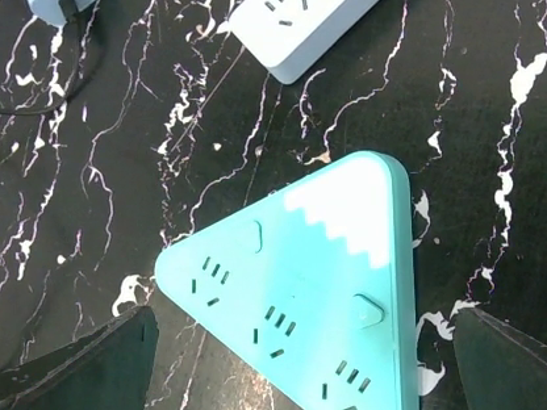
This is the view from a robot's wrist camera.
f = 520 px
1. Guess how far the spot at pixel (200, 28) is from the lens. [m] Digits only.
0.329
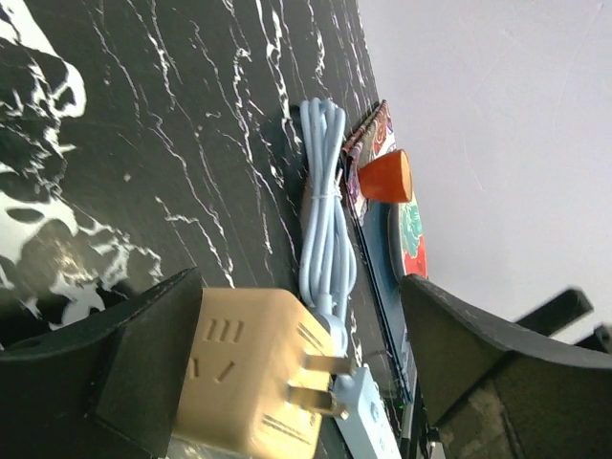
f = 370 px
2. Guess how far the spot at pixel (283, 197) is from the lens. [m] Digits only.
0.278
